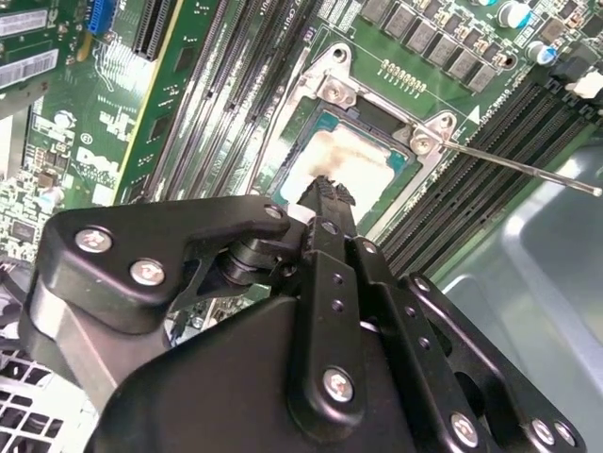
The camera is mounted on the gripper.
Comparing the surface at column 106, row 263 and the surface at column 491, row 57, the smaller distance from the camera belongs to the surface at column 106, row 263.
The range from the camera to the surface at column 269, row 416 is 0.059 m.
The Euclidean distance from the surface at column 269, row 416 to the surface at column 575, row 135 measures 0.181 m.
